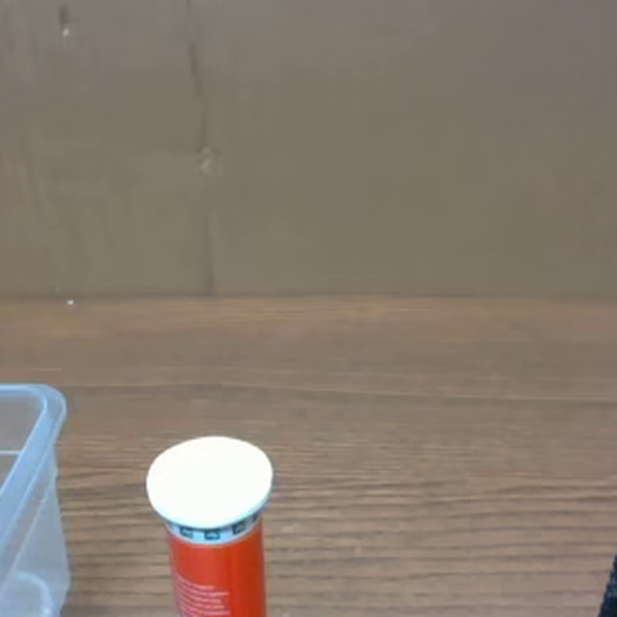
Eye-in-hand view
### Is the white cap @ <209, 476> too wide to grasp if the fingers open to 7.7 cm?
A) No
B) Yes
A

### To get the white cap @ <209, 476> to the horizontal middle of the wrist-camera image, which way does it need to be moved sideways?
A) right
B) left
A

